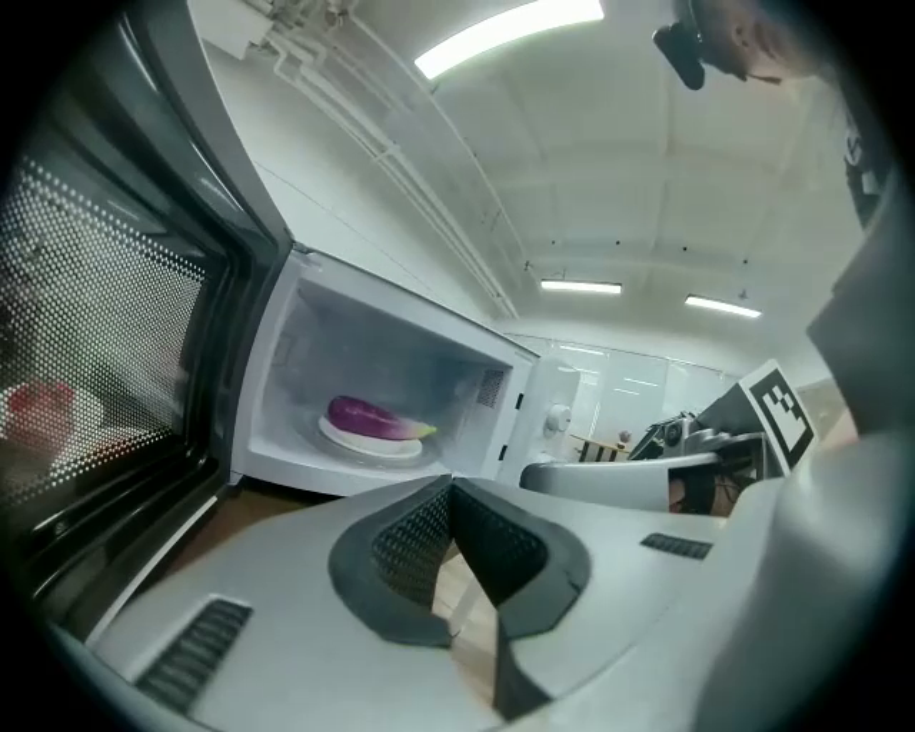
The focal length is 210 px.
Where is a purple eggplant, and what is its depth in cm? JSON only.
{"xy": [350, 415], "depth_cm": 26.4}
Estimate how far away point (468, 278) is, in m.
3.494
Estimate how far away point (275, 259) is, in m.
0.129
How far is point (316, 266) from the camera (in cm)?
17.0
